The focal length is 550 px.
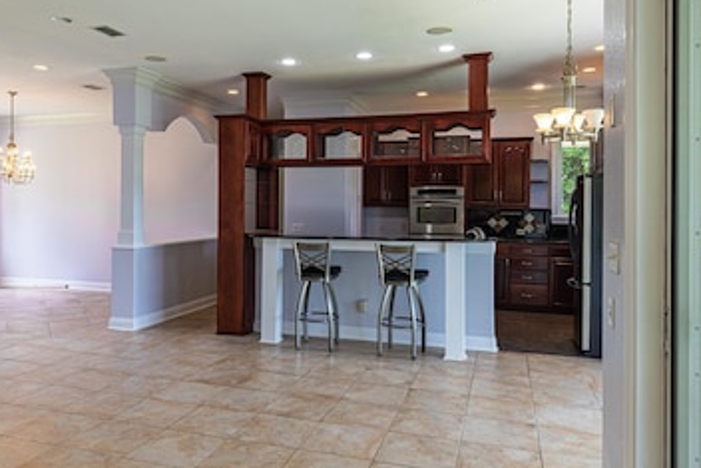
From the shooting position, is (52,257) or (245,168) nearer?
(245,168)

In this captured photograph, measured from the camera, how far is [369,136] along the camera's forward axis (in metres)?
5.33

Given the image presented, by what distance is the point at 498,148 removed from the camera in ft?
24.5

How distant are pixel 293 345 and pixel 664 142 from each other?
166 inches

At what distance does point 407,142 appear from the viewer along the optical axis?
551cm

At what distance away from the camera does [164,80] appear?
5.98 meters

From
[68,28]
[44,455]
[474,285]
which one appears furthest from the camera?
[474,285]

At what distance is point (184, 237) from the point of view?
820 centimetres

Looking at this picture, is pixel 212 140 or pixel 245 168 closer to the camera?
pixel 245 168

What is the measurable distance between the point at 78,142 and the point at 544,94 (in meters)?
6.99

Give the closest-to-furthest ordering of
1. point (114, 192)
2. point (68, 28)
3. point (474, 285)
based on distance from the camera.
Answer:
point (68, 28) < point (474, 285) < point (114, 192)

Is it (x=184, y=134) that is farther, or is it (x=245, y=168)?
(x=184, y=134)

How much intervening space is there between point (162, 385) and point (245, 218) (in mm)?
2015

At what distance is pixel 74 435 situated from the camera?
3.10 m

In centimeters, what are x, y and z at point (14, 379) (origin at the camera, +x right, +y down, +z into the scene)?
(-259, 111, 406)

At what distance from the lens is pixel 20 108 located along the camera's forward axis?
25.7ft

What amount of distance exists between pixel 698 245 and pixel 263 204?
512 cm

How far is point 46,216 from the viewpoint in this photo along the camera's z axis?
854cm

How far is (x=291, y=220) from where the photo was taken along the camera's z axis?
7072 millimetres

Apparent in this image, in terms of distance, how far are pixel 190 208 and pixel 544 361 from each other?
5465mm

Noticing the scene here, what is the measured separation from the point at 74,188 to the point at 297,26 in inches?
232

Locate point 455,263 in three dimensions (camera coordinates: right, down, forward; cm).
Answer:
(89, 25, 490)

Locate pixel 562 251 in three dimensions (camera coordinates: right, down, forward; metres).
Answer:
(2.65, 0.20, 7.18)
